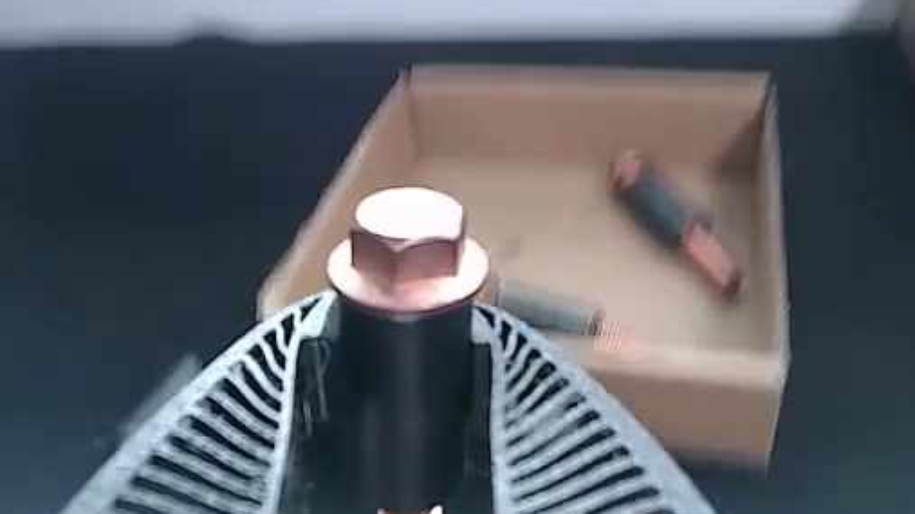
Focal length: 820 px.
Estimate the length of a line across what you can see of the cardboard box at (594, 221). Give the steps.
Real size ≈ 18.3 cm
Opposite edges: (355, 145), (786, 283)
Size in the image = √((786 − 355)² + (283 − 145)²) = 453 px
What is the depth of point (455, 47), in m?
0.532
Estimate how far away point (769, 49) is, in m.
0.468
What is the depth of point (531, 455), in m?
0.097
